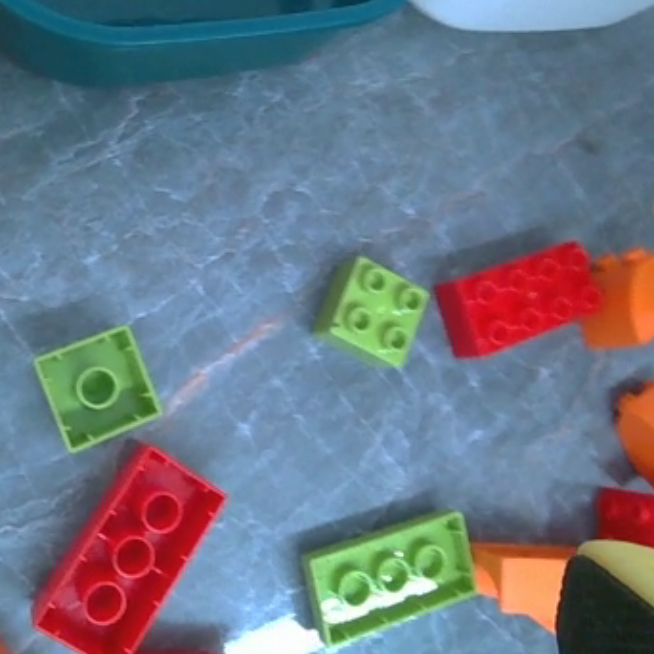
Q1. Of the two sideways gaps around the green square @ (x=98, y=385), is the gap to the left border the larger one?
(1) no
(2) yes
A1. (1) no

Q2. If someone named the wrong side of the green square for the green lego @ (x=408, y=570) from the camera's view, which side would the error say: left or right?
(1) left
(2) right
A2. (1) left

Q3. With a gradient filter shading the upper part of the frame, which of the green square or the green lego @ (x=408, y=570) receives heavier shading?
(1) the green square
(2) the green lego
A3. (1) the green square

